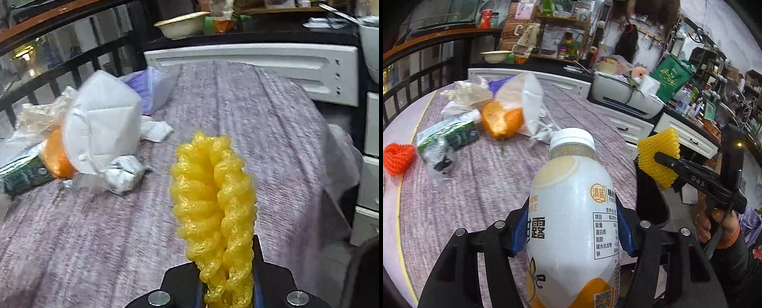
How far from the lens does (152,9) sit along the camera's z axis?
147.6 centimetres

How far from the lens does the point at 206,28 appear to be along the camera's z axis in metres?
0.915

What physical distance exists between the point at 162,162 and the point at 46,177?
177mm

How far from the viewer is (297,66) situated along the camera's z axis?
65.6 cm

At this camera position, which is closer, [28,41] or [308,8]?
[308,8]

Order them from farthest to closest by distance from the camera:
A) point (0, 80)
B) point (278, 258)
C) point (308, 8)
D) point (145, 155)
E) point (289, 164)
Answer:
point (0, 80)
point (308, 8)
point (145, 155)
point (289, 164)
point (278, 258)

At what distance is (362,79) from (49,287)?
69.6 centimetres

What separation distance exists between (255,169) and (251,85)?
0.236m

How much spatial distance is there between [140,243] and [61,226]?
0.109 meters

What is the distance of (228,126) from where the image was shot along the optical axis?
0.355 meters

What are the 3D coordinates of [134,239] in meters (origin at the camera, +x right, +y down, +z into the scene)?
(-0.048, 0.071, 0.230)

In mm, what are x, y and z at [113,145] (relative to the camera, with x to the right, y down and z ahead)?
(-88, -10, 319)

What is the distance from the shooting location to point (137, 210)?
0.862 ft

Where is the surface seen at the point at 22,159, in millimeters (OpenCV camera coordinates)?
(-236, 4, 351)

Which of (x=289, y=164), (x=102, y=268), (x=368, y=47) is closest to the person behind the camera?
(x=102, y=268)

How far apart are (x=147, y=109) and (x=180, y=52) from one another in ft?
1.824

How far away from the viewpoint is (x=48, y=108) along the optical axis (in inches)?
14.18

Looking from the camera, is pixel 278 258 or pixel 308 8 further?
pixel 308 8

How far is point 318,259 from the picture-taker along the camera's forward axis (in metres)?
0.227

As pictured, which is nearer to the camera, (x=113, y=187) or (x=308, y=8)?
(x=113, y=187)

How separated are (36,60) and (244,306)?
1641 mm

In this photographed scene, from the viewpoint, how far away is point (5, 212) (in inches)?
12.66

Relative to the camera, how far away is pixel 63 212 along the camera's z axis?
294mm
